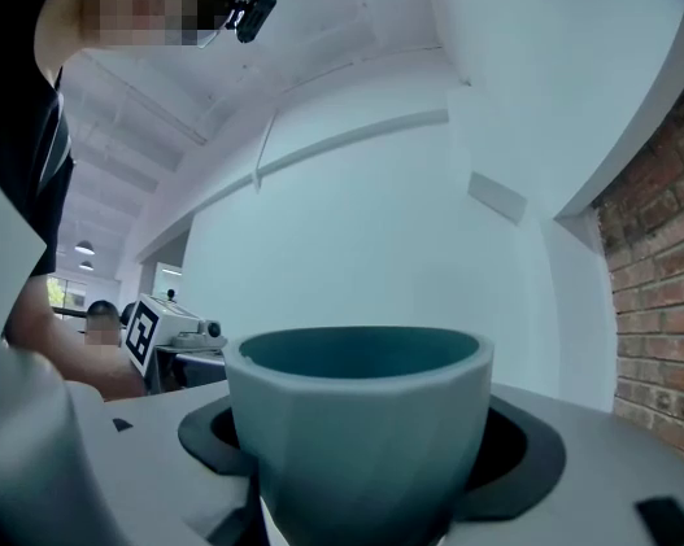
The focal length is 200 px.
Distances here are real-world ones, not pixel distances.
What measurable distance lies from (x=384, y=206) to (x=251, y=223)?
878 millimetres

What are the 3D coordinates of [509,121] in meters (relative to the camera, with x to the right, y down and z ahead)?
(0.623, -0.595, 0.476)

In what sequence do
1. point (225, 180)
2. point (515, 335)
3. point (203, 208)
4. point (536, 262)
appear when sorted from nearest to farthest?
point (536, 262)
point (515, 335)
point (225, 180)
point (203, 208)

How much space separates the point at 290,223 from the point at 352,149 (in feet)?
1.766

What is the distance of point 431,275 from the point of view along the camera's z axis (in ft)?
2.191

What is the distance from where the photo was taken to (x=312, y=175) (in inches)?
42.16

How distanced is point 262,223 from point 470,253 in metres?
1.121

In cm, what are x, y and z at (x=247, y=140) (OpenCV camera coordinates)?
(-88.7, -119.3, 152.5)

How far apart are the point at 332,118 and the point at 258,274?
1057 mm

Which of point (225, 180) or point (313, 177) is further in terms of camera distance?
point (225, 180)

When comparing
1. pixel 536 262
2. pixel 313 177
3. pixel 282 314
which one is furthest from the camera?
pixel 313 177

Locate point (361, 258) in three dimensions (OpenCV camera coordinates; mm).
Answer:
(81, -60, 811)

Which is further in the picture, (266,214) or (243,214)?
(243,214)

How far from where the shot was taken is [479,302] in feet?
1.872

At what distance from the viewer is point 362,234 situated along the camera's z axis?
835mm

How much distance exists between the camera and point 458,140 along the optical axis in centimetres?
60.9

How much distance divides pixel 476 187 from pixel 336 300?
27.96 inches

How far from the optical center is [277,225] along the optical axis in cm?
109.6

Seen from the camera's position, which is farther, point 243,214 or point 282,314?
point 243,214

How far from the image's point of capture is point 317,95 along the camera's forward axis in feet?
4.058

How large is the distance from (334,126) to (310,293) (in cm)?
99.6

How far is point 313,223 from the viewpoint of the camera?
3.193 feet

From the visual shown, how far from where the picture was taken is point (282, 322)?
0.925 meters
